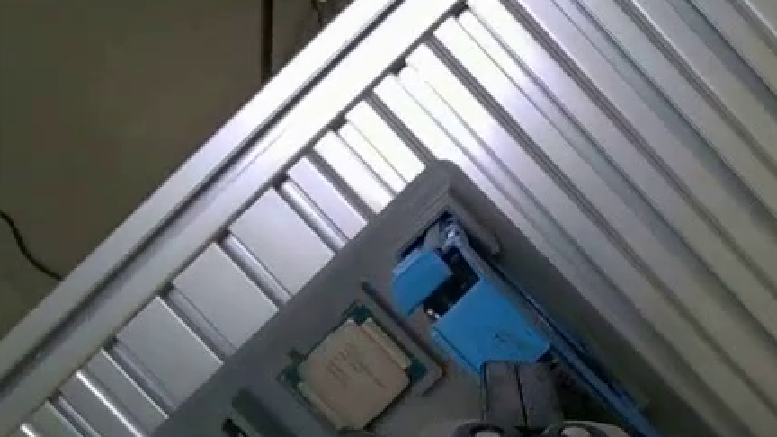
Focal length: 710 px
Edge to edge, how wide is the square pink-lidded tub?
square pink-lidded tub not found
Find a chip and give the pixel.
(357, 371)
